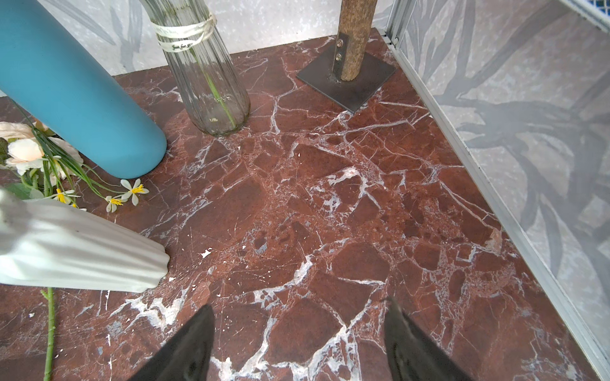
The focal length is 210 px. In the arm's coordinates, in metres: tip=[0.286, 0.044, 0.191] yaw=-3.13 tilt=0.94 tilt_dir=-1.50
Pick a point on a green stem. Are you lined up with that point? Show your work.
Green stem: at (47, 294)
Spot straight below the gripper: (309, 311)
Error right in the picture ≈ -0.334 m
Error up in the picture ≈ 0.014 m
Picture right, in the arm's axes = (cos(yaw), sin(yaw)) = (cos(-3.13), sin(-3.13)) = (-1.000, -0.012)
Picture up, in the arm's axes = (-sin(yaw), cos(yaw)) = (0.012, -1.000)
Move = error right × picture right + error up × picture up = -0.334 × (-1.000, -0.012) + 0.014 × (0.012, -1.000) = (0.334, -0.010) m
Goal = tip + move = (0.286, 0.044) + (0.334, -0.010) = (0.620, 0.034) m
Length of the move = √(0.334² + (-0.010)²) = 0.334 m
Lined up (within 0.02 m)? 0.334 ≥ 0.02, so no
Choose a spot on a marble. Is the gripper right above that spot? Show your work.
Marble: at (316, 213)
Spot straight below the gripper: (309, 311)
Error right in the picture ≈ 0.011 m
Error up in the picture ≈ 0.120 m
Picture right, in the arm's axes = (cos(yaw), sin(yaw)) = (cos(-3.13), sin(-3.13)) = (-1.000, -0.012)
Picture up, in the arm's axes = (-sin(yaw), cos(yaw)) = (0.012, -1.000)
Move = error right × picture right + error up × picture up = 0.011 × (-1.000, -0.012) + 0.120 × (0.012, -1.000) = (-0.010, -0.120) m
Goal = tip + move = (0.286, 0.044) + (-0.010, -0.120) = (0.276, -0.076) m
Length of the move = √((-0.010)² + (-0.120)²) = 0.120 m
Lined up (within 0.02 m)? 0.120 ≥ 0.02, so no
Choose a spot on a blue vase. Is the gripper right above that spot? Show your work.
Blue vase: at (54, 78)
Spot straight below the gripper: (309, 311)
Error right in the picture ≈ -0.244 m
Error up in the picture ≈ 0.188 m
Picture right, in the arm's axes = (cos(yaw), sin(yaw)) = (cos(-3.13), sin(-3.13)) = (-1.000, -0.012)
Picture up, in the arm's axes = (-sin(yaw), cos(yaw)) = (0.012, -1.000)
Move = error right × picture right + error up × picture up = -0.244 × (-1.000, -0.012) + 0.188 × (0.012, -1.000) = (0.246, -0.185) m
Goal = tip + move = (0.286, 0.044) + (0.246, -0.185) = (0.532, -0.141) m
Length of the move = √(0.246² + (-0.185)²) = 0.308 m
Lined up (within 0.02 m)? 0.308 ≥ 0.02, so no
